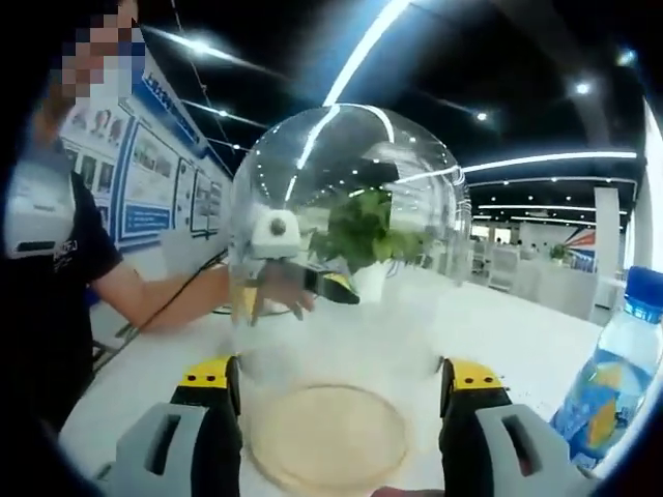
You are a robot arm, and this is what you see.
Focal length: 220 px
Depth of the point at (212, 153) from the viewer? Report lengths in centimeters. approx. 358.3 cm
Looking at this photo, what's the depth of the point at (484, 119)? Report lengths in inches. approx. 84.6 in
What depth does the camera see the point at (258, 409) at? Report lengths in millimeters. approx. 186 mm
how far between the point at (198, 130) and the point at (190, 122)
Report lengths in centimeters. approx. 43.0 cm
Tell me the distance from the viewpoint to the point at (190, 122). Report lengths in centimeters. approx. 223.9 cm
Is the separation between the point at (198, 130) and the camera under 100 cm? no
